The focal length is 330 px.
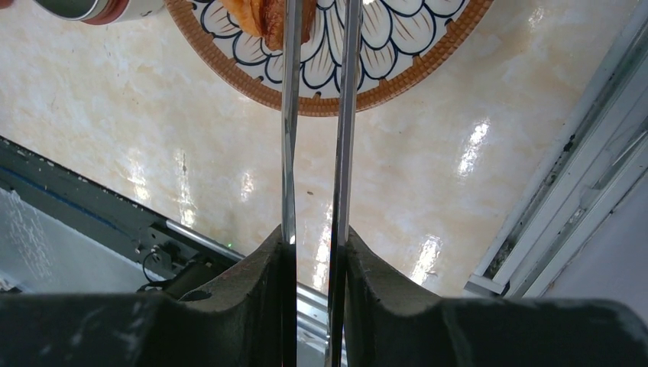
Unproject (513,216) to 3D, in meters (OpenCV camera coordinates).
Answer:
(0.130, 0.021, 0.224)

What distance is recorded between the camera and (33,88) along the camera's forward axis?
1.251 feet

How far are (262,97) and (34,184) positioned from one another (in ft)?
1.638

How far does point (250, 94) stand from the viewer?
8.31 inches

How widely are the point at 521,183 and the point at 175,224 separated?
358 millimetres

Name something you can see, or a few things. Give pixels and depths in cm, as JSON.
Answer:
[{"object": "metal frame rail", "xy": [565, 190], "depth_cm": 21.6}, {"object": "orange-brown fried food", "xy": [256, 15], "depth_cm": 18.9}, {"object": "patterned plate", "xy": [397, 38], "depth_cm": 17.7}]

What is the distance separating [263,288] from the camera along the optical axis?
79mm

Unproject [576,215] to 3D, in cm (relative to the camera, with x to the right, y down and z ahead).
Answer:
(18.9, 2.3, 24.5)

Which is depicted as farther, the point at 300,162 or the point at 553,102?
the point at 300,162

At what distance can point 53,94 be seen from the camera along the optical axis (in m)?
0.369

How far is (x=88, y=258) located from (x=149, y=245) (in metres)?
0.202

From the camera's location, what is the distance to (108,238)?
18.74 inches

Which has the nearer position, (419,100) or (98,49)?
(419,100)

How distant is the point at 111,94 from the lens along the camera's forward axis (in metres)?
0.329

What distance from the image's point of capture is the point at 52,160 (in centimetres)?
44.7

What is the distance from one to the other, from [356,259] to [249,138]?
0.671 ft

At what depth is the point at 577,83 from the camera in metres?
0.170

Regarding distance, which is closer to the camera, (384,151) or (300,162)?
(384,151)
